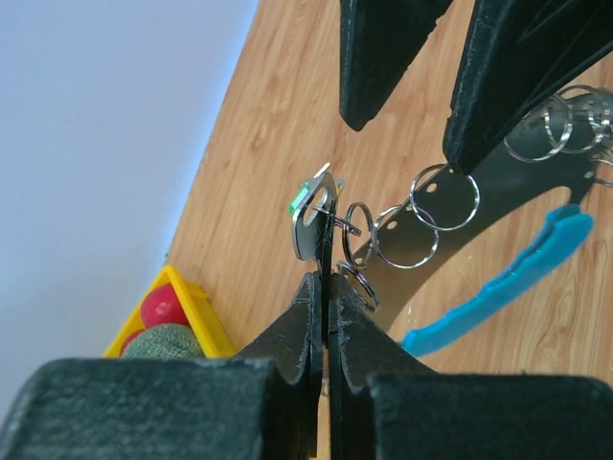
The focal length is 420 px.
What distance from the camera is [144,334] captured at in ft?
1.679

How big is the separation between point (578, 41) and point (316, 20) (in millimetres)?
665

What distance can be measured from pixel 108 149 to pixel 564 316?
2.243 feet

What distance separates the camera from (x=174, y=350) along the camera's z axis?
487 mm

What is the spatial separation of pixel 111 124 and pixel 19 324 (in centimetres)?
33.7

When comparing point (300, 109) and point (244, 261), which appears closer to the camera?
point (244, 261)

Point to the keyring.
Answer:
(406, 234)

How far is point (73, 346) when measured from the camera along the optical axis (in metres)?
0.677

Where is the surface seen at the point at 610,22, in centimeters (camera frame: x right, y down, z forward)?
(8.7, -5.9, 11.3)

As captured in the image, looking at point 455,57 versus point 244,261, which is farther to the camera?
point 244,261

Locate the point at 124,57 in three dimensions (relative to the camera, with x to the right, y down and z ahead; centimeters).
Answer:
(-30.2, -28.8, 70.5)

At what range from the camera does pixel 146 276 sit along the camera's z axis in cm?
75.3

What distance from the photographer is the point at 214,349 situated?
1.618 ft

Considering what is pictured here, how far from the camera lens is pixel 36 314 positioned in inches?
25.19

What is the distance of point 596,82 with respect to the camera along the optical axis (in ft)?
1.193

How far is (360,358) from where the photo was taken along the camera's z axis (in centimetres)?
7.8

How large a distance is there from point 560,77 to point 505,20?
32mm

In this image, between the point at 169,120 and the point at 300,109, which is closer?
the point at 300,109

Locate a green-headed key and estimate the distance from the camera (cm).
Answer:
(306,206), 11.7 cm
